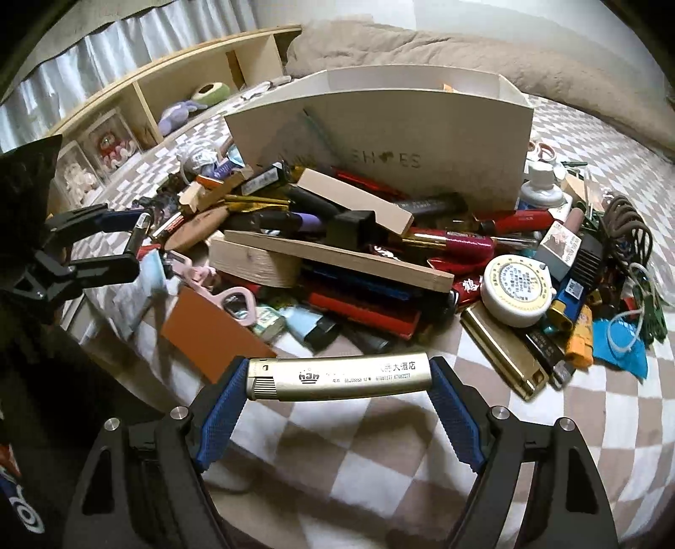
Locate the white shoe box and estimate the distance from the camera (inches). It may not be in the frame, in which case answer 'NOT_FOUND'.
<379, 139>, 8 in
Verify: the surface at <390, 408> has smaller depth from the camera than the surface at <224, 426>. Write 1 for yes and 0 for no.
0
